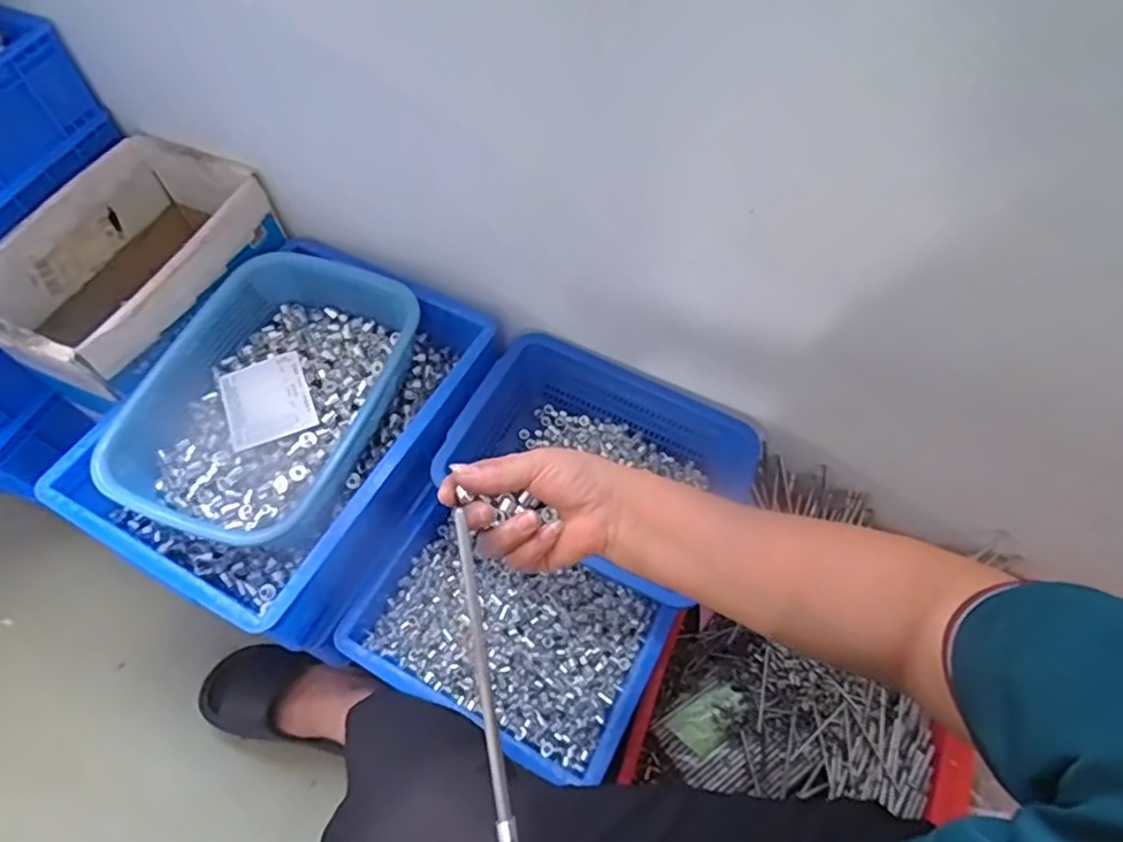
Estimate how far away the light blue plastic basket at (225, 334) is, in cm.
73.4
